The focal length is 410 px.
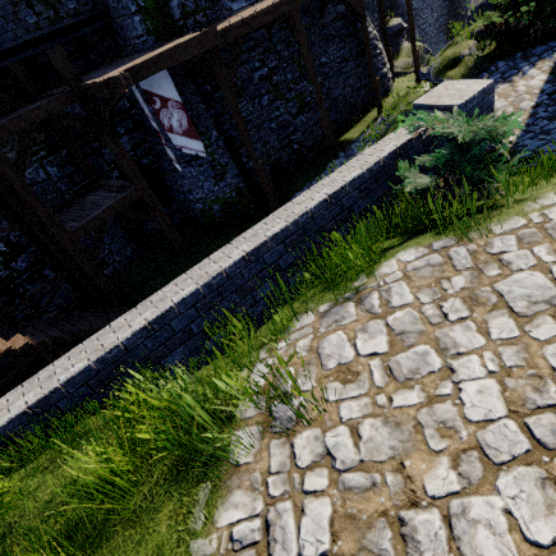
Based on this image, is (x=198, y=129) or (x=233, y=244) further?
(x=198, y=129)

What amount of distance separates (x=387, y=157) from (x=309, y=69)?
11874 millimetres

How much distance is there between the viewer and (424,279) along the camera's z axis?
3792mm

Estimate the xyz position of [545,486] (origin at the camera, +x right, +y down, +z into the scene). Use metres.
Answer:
(1.51, 1.18, 2.06)

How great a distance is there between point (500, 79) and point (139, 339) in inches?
497

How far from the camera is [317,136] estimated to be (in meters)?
19.8

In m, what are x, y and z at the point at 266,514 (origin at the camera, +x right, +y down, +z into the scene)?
(-0.07, 1.57, 2.57)

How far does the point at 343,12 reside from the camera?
2014cm

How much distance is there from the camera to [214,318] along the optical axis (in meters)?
5.56

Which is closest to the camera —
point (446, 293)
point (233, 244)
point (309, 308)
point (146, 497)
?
point (146, 497)

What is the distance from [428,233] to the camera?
4.67 meters

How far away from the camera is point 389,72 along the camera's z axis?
71.6ft

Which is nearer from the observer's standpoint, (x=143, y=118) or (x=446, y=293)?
(x=446, y=293)

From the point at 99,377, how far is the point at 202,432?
2159 mm

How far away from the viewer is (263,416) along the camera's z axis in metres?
3.23

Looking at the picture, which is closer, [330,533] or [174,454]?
[330,533]

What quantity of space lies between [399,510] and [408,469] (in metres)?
0.26

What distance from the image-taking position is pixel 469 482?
7.31 feet

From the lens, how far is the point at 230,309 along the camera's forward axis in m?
5.66

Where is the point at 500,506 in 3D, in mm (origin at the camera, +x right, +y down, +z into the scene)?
(1256, 1293, 2067)

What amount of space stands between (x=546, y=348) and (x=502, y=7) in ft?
47.2

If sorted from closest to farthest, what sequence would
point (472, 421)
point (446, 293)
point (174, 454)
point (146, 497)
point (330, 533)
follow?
point (330, 533) < point (472, 421) < point (146, 497) < point (174, 454) < point (446, 293)

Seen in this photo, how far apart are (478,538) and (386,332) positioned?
5.67 ft
